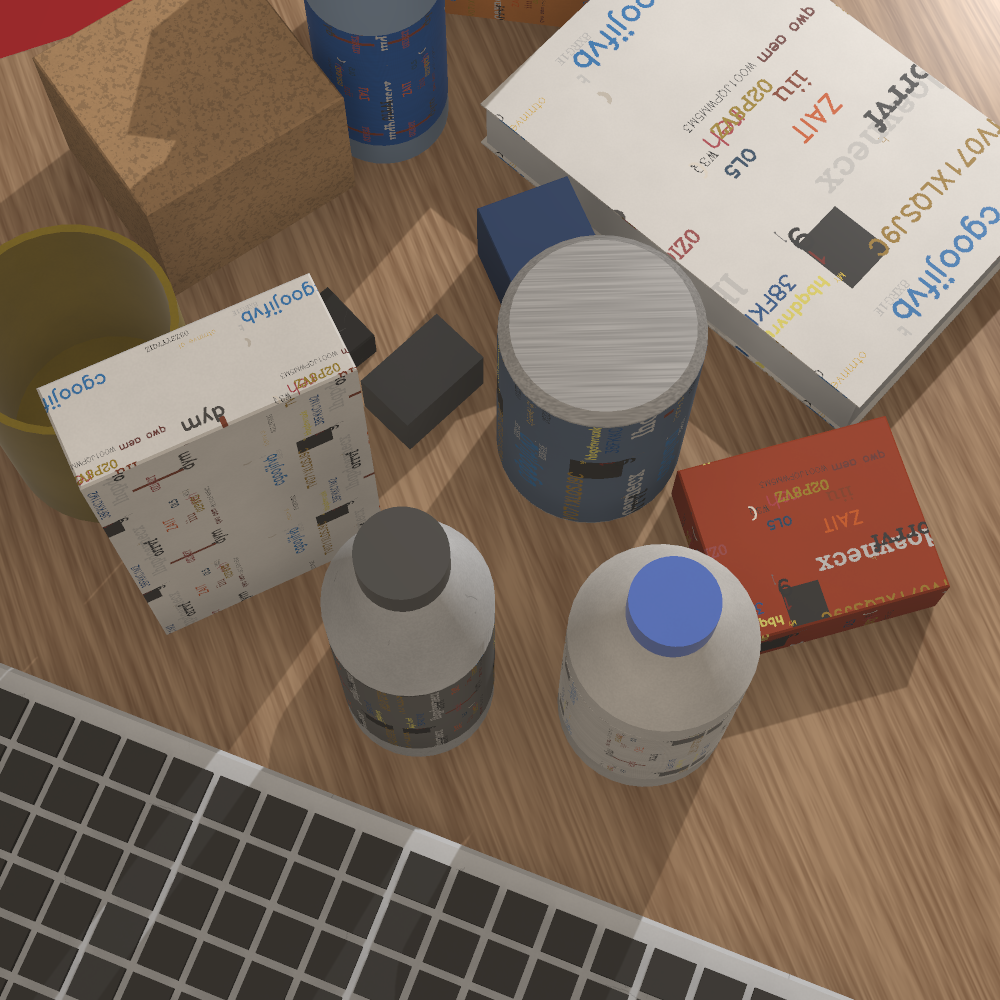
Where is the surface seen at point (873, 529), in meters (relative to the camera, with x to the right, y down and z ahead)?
(0.143, 0.011, 0.722)

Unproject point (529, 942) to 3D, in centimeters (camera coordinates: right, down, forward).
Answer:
(1.1, 15.9, 67.9)

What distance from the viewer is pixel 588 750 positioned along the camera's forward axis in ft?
2.28

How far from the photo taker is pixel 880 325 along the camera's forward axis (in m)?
0.75

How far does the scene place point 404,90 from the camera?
755 mm

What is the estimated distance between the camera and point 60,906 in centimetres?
68.3

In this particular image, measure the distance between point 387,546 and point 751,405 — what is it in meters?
0.24

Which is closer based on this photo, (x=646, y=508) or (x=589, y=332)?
(x=589, y=332)

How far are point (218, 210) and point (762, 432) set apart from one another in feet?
0.77

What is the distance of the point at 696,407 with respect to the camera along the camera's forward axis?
2.520ft

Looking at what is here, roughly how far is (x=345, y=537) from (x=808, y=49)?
283 millimetres

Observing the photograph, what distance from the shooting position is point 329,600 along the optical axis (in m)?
0.61

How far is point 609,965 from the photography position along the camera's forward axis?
677mm

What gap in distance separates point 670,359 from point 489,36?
23.9cm

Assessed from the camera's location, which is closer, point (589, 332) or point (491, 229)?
point (589, 332)

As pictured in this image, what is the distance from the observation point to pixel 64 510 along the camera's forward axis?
2.445 feet

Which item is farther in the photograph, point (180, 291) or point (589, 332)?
point (180, 291)
